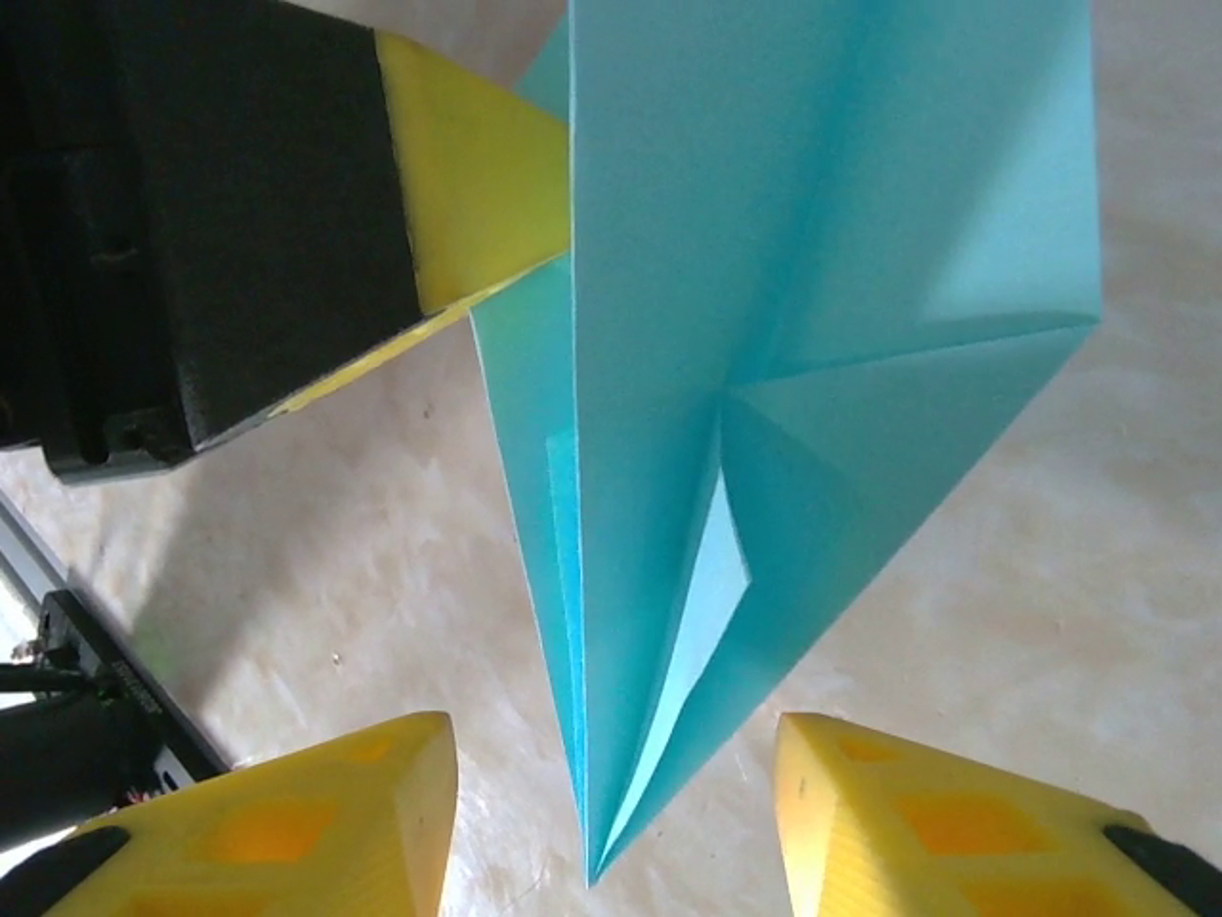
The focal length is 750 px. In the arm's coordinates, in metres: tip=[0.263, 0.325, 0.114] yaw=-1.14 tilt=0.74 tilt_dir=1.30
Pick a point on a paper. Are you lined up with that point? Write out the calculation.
Paper: at (829, 272)
Where the gripper would land if it went straight down: (860, 613)
Gap right in the image ≈ 0.022 m, ignoring height (the point only appears left of the landing spot because of the viewpoint)
Gap up in the image ≈ 0.059 m
Image right, in the arm's axes = (cos(yaw), sin(yaw)) = (cos(-1.14), sin(-1.14)) = (0.418, -0.909)
Image up, in the arm's axes = (-sin(yaw), cos(yaw)) = (0.909, 0.418)
Move = gap right × image right + gap up × image up = 0.022 × (0.418, -0.909) + 0.059 × (0.909, 0.418) = (0.063, 0.005) m
Goal = tip + move = (0.263, 0.325) + (0.063, 0.005) = (0.326, 0.330) m
Distance to move = √(0.063² + 0.005²) = 0.063 m
Lined up (within 0.02 m)? 0.063 ≥ 0.02, so no
